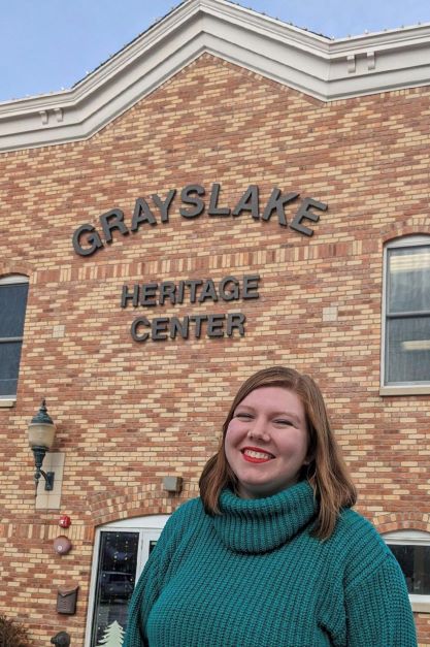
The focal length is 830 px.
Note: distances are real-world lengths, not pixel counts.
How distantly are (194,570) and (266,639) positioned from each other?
0.34m

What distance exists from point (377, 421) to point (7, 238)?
602cm

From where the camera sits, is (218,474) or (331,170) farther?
(331,170)

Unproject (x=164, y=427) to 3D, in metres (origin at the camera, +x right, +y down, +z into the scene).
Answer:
(-0.63, 1.30, 10.33)

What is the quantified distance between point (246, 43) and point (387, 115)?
7.44ft

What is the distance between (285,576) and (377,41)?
920 cm

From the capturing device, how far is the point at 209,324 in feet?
34.1

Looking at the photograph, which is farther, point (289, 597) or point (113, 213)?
point (113, 213)

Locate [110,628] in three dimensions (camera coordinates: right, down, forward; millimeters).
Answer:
(-1257, 3685, 10000)

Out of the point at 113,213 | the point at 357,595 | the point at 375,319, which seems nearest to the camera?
the point at 357,595

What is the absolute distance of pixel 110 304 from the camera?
11.1 metres

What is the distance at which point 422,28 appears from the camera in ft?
33.0

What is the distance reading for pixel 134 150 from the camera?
11.6 m

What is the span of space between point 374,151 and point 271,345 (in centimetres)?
270

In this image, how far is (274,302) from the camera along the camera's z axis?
33.2ft

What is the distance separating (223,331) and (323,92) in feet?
10.9

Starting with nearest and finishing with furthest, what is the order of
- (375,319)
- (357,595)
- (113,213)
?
(357,595), (375,319), (113,213)

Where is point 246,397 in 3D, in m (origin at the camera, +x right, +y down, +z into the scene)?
(0.10, 0.23, 2.56)

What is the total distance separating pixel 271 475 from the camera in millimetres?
2434

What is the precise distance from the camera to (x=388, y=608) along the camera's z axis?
2215mm

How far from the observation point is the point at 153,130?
38.0ft

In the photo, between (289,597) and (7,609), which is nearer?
(289,597)

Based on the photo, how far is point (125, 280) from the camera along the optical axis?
11.1 metres
